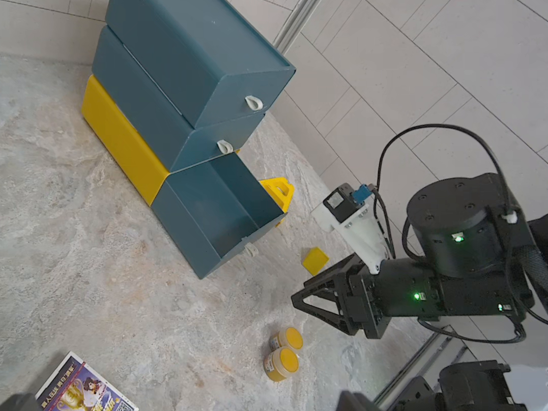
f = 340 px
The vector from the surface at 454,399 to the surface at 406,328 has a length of twenty-two centimetres.
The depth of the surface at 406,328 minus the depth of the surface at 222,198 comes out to eleven centimetres.
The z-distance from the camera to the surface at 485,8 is sixty-nine centimetres.
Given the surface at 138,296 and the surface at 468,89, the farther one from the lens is the surface at 468,89.
